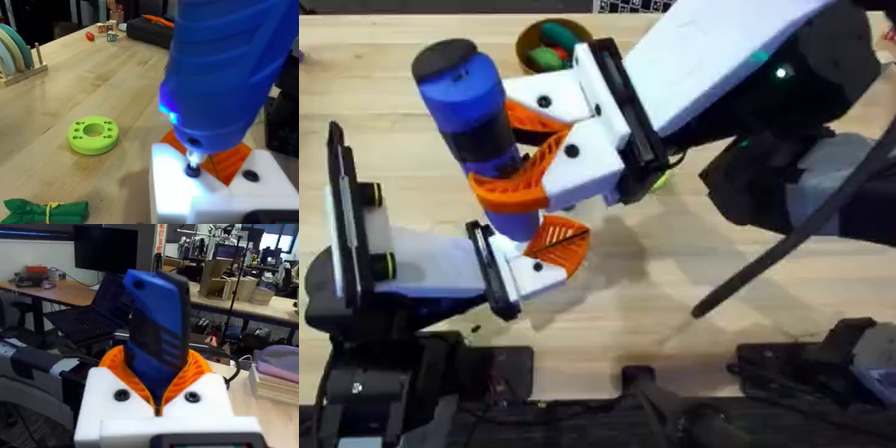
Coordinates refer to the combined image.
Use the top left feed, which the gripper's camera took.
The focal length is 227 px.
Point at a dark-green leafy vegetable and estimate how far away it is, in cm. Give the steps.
Pixel: (44, 210)
Edge pixels: (8, 211), (88, 211)
Apparent size = 88 - 8 = 80 px
Physical size ≈ 9.3 cm
Depth = focal length * physical size / apparent size = 227 * 9.3 / 80 = 26.4 cm
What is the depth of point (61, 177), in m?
0.339
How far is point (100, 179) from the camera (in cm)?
34.0
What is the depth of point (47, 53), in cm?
71.1
